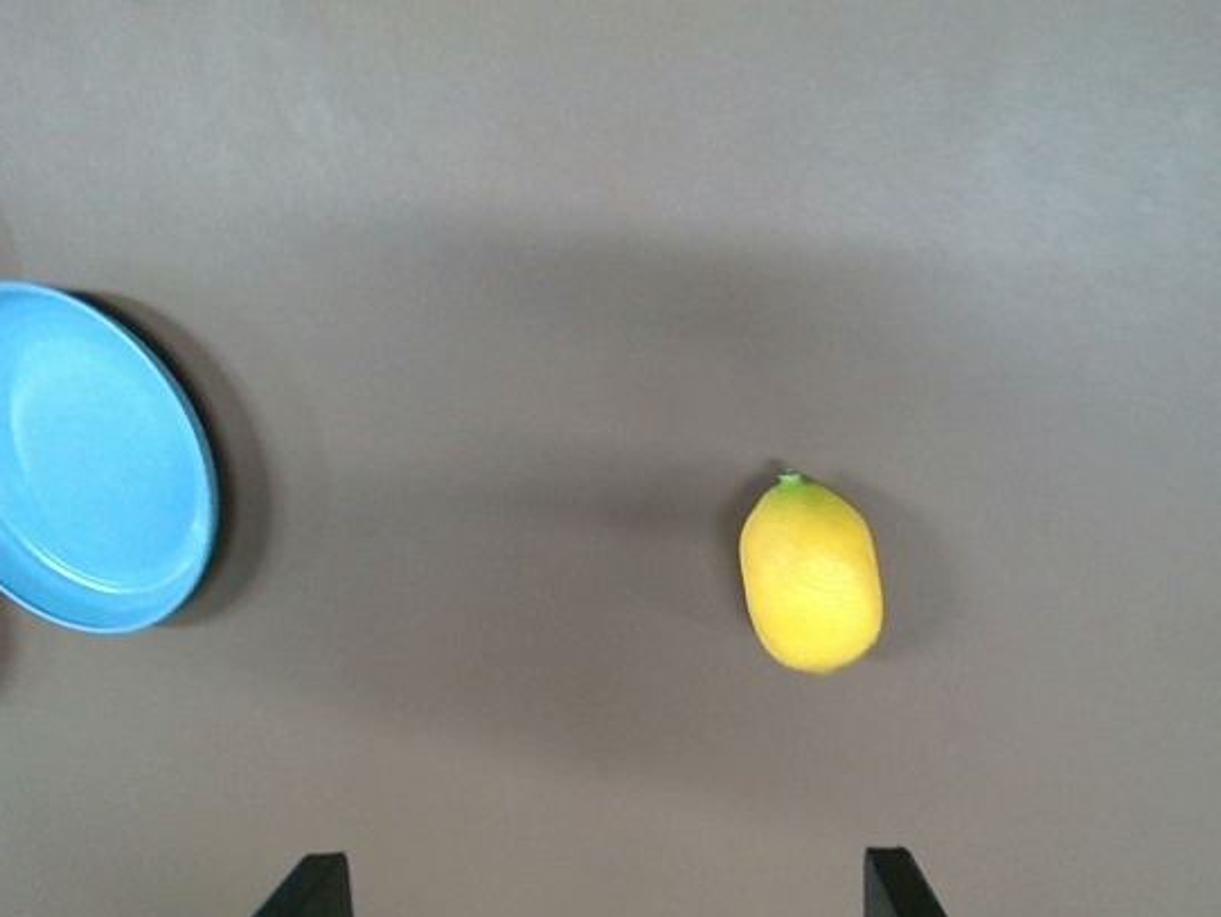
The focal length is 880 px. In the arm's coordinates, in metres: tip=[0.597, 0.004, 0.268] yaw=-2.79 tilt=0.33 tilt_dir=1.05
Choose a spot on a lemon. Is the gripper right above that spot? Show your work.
Lemon: pixel (814, 577)
Going straight down, the gripper lands at: (766, 531)
Gap right in the image ≈ 0.020 m
Gap up in the image ≈ -0.017 m
Image right, in the arm's axes = (cos(yaw), sin(yaw)) = (cos(-2.79), sin(-2.79)) = (-0.939, -0.344)
Image up, in the arm's axes = (-sin(yaw), cos(yaw)) = (0.344, -0.939)
Move = gap right × image right + gap up × image up = 0.020 × (-0.939, -0.344) + (-0.017) × (0.344, -0.939) = (-0.025, 0.009) m
Goal = tip + move = (0.597, 0.004) + (-0.025, 0.009) = (0.572, 0.013) m
Distance to move = √((-0.025)² + 0.009²) = 0.027 m
Lined up (within 0.02 m)? 0.027 ≥ 0.02, so no
